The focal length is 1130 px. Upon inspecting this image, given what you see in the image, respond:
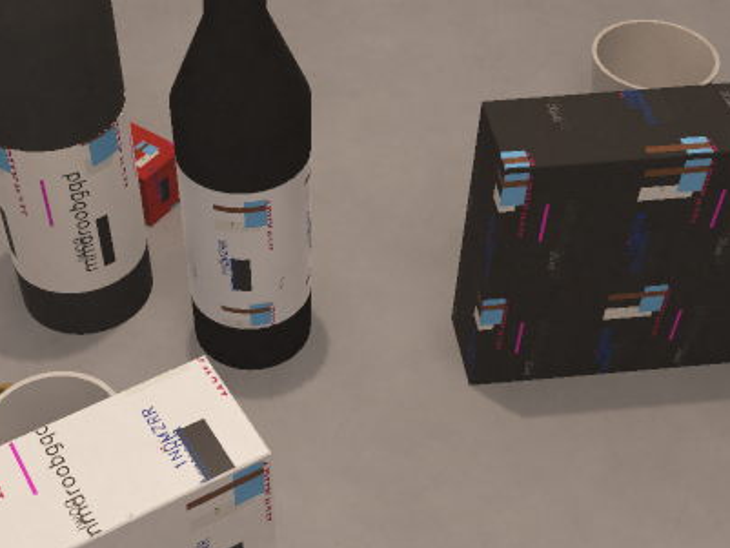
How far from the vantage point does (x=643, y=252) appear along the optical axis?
638mm

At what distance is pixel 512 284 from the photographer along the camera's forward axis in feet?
2.11

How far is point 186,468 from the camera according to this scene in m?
0.39

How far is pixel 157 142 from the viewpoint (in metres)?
0.79

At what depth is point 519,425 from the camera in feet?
2.25

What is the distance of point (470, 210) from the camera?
66.3 cm

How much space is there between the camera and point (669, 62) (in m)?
0.85

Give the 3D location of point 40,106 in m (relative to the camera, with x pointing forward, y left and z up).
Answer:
(0.588, 0.172, 0.089)

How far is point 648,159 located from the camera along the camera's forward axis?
58.7cm

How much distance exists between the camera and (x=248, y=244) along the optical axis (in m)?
0.63
